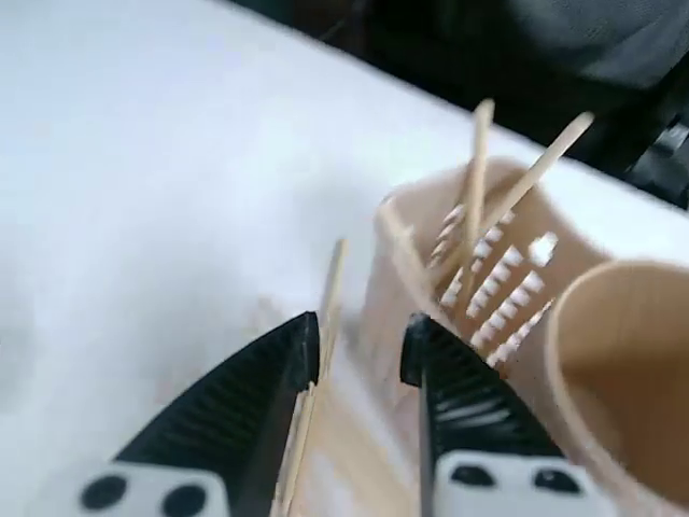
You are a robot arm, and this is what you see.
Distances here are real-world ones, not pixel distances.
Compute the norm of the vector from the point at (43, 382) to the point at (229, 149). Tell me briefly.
Close to 215 mm.
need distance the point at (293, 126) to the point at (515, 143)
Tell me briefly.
189 mm or so.
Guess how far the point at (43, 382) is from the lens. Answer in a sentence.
I'd estimate 306 mm.
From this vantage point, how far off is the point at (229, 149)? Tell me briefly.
Around 405 mm.
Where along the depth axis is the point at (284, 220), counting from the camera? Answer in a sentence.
I'd say 372 mm.
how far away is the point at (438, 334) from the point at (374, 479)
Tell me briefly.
Roughly 199 mm.
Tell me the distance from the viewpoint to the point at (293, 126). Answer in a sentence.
The point at (293, 126) sits about 420 mm away.
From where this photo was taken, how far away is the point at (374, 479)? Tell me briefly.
Estimated at 284 mm.
